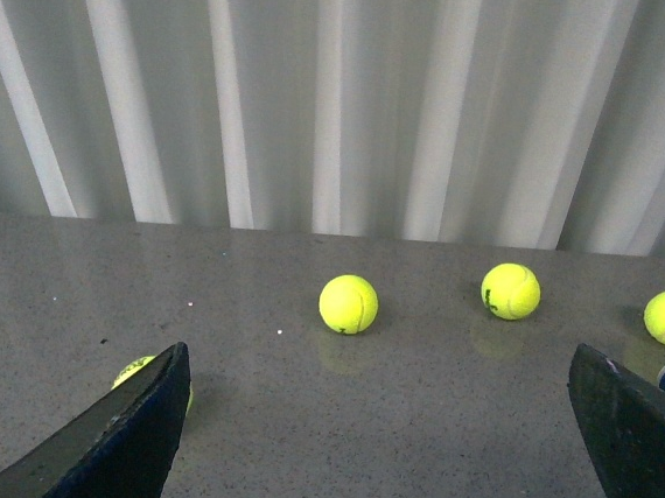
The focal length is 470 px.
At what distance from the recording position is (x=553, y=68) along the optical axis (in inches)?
24.61

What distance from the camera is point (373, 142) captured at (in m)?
0.69

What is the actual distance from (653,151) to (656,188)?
0.184 ft

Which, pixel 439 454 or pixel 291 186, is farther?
pixel 291 186

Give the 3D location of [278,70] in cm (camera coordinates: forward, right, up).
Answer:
(64.8, -7.5, 24.5)

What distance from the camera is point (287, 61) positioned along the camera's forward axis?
0.64 meters

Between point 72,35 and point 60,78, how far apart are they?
70mm

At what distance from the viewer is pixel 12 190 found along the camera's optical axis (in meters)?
0.79

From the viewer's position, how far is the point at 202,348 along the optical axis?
509mm

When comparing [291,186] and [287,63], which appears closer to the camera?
[287,63]

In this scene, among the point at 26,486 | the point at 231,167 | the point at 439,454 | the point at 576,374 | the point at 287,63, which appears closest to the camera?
the point at 26,486

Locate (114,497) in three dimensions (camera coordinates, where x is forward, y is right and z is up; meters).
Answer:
(0.071, -0.034, -0.039)

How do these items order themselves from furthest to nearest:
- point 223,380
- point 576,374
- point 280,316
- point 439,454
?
1. point 280,316
2. point 223,380
3. point 439,454
4. point 576,374

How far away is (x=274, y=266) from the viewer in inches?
26.04

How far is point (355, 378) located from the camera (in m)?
0.48

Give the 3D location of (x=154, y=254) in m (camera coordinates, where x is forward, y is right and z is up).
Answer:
(0.680, -0.260, -0.009)

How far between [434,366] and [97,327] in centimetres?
38.7

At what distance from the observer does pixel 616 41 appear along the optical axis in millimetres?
588

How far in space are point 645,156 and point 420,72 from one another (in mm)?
342

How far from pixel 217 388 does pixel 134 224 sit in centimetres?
40.9

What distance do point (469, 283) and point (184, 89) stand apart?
1.612 feet

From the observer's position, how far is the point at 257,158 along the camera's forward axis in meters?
0.70
